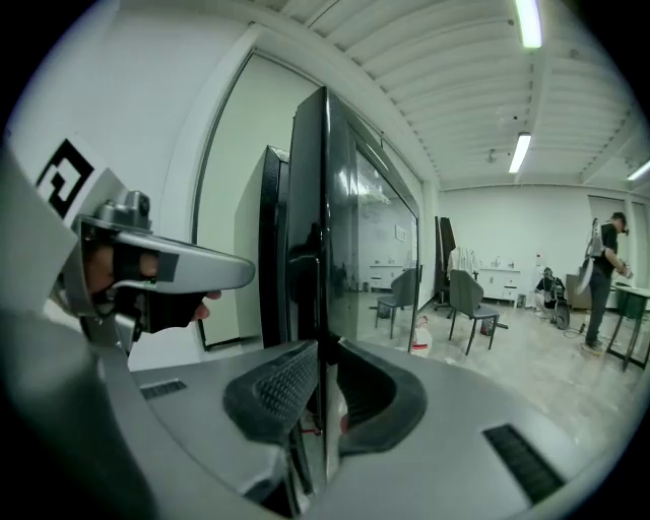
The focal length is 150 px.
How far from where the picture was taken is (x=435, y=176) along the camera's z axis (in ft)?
8.98

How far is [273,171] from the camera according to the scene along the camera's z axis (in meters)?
0.17

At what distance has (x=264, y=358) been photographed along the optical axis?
71 millimetres

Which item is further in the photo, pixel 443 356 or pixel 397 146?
pixel 397 146

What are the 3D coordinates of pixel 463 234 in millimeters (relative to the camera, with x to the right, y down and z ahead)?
(3118, -661, 2855)

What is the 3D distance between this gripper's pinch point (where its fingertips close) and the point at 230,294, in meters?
0.81

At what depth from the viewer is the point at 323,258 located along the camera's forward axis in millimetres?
97

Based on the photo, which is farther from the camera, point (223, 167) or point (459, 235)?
point (459, 235)

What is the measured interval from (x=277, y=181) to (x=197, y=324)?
834 millimetres

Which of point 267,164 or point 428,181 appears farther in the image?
point 428,181

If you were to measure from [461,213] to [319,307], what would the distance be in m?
4.32

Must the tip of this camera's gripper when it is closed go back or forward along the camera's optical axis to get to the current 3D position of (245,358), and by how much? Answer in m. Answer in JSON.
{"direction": "back", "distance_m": 0.037}

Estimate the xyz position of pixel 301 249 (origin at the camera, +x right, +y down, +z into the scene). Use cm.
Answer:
(-1.9, -0.9, 10.3)

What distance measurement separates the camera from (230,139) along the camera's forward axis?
0.60 m

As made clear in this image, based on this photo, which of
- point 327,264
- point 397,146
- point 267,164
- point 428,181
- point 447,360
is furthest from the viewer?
point 428,181

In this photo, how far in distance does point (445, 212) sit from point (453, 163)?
1217mm

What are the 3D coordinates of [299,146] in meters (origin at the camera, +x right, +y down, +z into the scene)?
(-0.024, -0.093, 0.105)

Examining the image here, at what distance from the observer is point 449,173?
8.623 feet

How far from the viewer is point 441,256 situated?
2688 mm

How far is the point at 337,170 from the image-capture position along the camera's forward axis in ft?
0.33

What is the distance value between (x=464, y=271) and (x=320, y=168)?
1598 millimetres

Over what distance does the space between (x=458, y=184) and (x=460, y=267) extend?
2146 millimetres

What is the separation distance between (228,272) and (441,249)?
137.78 inches

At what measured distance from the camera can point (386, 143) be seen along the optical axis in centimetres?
173.3

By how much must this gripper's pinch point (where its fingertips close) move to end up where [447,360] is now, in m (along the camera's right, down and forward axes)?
(1.109, 0.854, 0.966)

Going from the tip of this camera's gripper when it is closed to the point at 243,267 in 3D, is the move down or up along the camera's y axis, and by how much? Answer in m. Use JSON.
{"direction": "up", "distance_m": 0.049}

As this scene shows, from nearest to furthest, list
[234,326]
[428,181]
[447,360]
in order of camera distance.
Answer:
[234,326], [447,360], [428,181]
